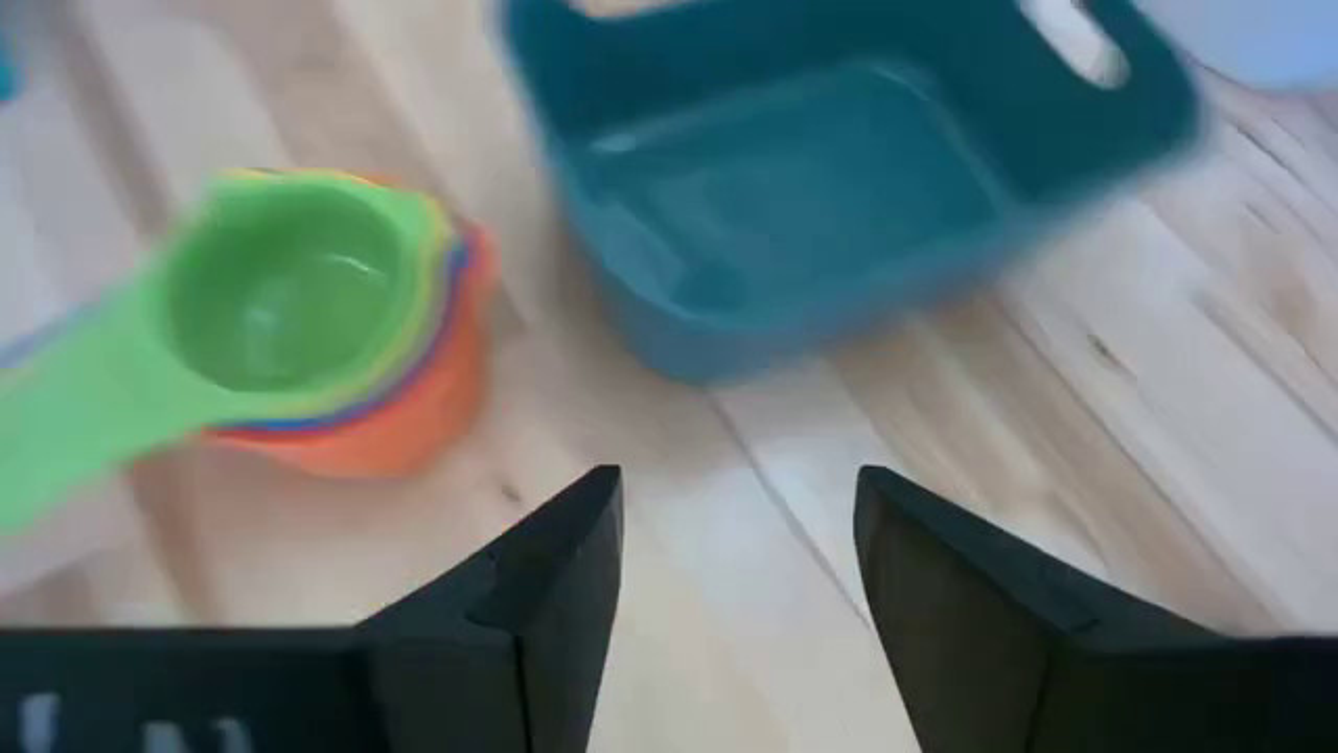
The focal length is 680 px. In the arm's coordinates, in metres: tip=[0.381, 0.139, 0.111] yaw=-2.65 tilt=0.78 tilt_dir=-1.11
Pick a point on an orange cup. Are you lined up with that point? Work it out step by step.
Orange cup: pixel (387, 442)
Where the gripper would land if lowered straight down: (698, 588)
Gap right in the picture ≈ -0.085 m
Gap up in the picture ≈ 0.031 m
Picture right, in the arm's axes = (cos(yaw), sin(yaw)) = (cos(-2.65), sin(-2.65)) = (-0.882, -0.472)
Picture up, in the arm's axes = (-sin(yaw), cos(yaw)) = (0.472, -0.882)
Move = gap right × picture right + gap up × picture up = -0.085 × (-0.882, -0.472) + 0.031 × (0.472, -0.882) = (0.090, 0.013) m
New position = tip + move = (0.381, 0.139) + (0.090, 0.013) = (0.471, 0.152) m
Distance to move = √(0.090² + 0.013²) = 0.091 m
Lined up (within 0.02 m)? 0.091 ≥ 0.02, so no
